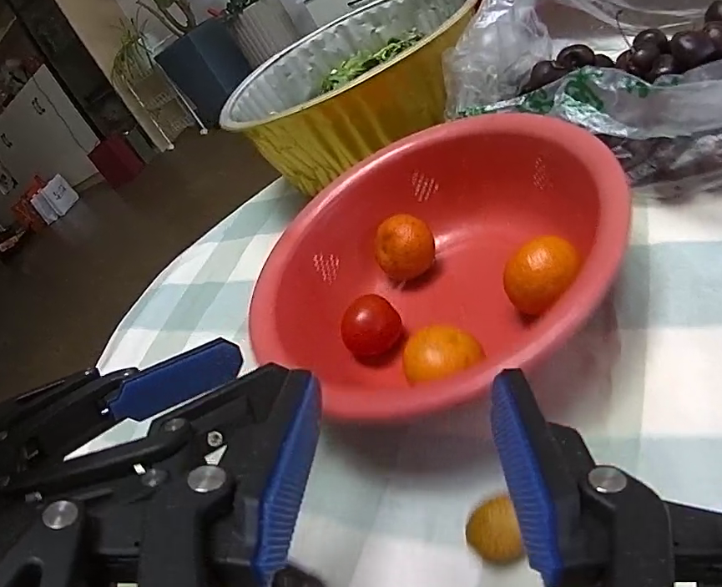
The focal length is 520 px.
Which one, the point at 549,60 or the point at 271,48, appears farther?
the point at 271,48

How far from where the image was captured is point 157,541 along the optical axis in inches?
2.62

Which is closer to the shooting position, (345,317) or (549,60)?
(345,317)

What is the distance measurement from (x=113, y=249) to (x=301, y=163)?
223.3 centimetres

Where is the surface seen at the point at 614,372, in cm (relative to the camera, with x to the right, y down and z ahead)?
(11.0, 3.6, 20.3)

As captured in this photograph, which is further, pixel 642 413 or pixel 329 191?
pixel 329 191

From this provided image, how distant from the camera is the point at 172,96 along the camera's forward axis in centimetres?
273.2

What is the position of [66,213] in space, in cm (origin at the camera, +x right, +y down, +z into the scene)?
(-232.0, -57.6, 350.0)

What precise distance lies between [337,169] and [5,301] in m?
3.55

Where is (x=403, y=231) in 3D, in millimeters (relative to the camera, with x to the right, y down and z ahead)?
(24, -35, 290)

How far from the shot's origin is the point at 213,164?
2.31m

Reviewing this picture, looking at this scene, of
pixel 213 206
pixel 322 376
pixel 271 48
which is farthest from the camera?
pixel 271 48

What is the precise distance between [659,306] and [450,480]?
0.13m

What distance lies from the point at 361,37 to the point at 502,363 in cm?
43.9

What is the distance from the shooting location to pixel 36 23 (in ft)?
8.25

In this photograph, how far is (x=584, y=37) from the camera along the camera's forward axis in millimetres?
319

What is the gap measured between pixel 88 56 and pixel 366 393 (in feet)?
10.88

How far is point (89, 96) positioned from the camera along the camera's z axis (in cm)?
287.5

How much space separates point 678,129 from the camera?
0.674ft

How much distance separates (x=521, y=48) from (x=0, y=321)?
3457 mm

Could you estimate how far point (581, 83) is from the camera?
248 mm

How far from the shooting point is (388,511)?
21.5cm

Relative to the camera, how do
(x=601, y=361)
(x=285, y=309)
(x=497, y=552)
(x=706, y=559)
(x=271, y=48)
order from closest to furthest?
(x=706, y=559), (x=497, y=552), (x=601, y=361), (x=285, y=309), (x=271, y=48)
